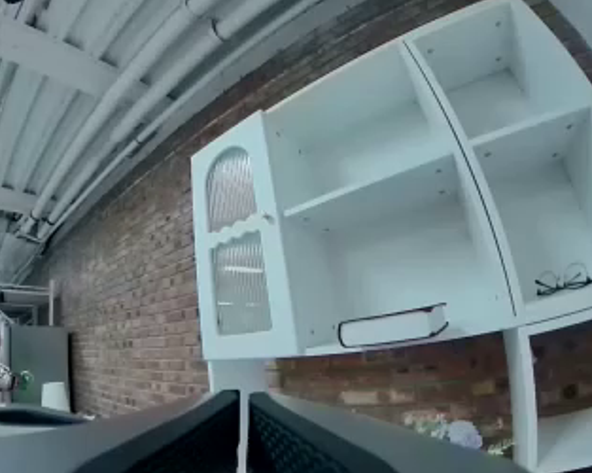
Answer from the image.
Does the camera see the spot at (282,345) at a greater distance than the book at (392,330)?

Yes.

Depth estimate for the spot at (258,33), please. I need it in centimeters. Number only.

112.5

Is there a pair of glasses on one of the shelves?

Yes, a pair of glasses is on a shelf at the right.

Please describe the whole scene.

A white cabinet with its glass-paned door open stands out against a brick wall, with a few items on its mostly empty shelves. Pale pipes and beams run across the ceiling at the upper left. The dark tips of the gripper reach in from the bottom edge.

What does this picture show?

It shows a tilted view of a white wall cabinet with open shelves, mounted in front of a brick wall.

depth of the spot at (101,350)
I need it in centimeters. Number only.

164.8

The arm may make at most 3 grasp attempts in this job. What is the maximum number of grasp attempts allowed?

3 grasp attempts.

